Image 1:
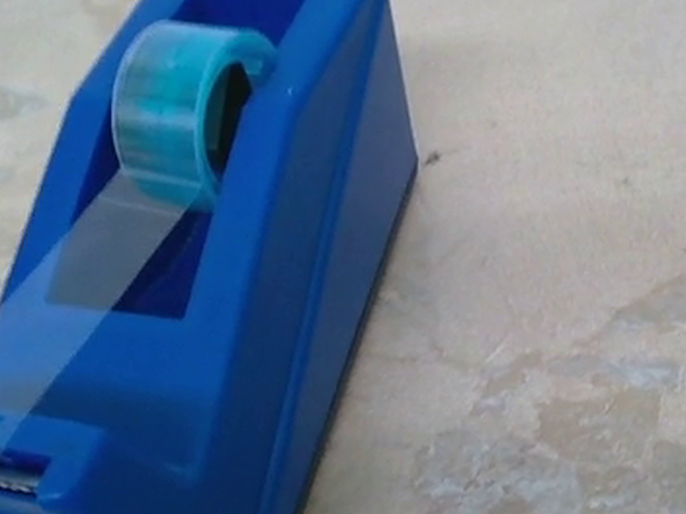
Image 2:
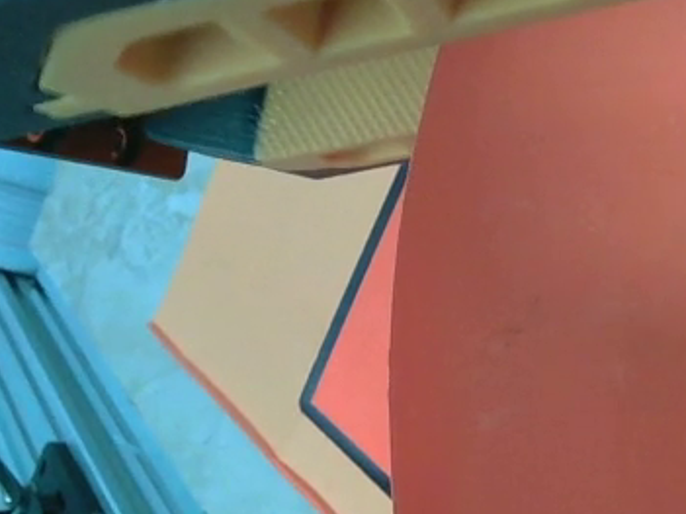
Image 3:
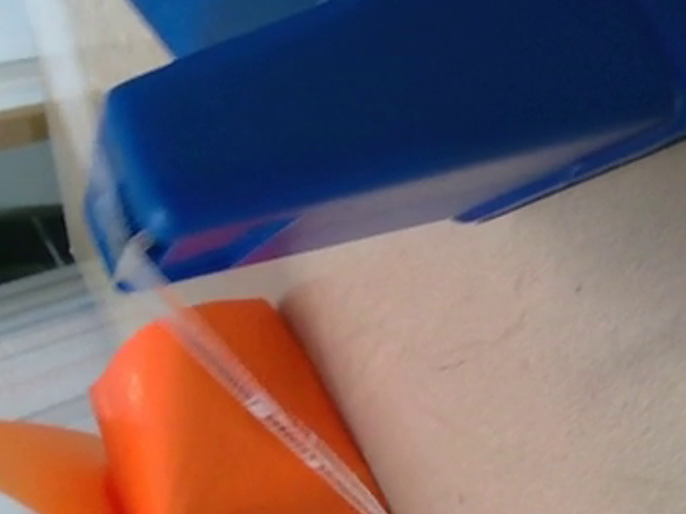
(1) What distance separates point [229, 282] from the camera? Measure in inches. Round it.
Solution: 13 inches
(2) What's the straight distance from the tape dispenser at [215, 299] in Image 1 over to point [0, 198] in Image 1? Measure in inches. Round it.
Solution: 6 inches
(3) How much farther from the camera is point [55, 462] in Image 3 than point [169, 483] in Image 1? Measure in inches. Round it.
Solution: 5 inches
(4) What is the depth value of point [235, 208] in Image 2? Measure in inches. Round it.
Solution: 16 inches
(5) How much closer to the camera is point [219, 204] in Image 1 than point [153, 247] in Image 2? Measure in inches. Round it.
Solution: 12 inches
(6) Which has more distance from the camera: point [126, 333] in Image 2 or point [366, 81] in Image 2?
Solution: point [126, 333] in Image 2
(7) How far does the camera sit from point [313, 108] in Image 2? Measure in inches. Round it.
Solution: 4 inches
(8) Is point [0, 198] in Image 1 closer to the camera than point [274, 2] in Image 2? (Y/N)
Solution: N
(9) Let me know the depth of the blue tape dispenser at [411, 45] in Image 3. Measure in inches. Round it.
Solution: 3 inches
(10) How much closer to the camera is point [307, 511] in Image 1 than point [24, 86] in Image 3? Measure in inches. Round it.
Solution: 22 inches
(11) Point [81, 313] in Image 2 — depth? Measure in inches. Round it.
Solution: 20 inches
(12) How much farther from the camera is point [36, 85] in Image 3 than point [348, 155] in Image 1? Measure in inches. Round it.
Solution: 21 inches
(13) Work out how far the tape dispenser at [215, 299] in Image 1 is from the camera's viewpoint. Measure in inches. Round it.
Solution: 6 inches
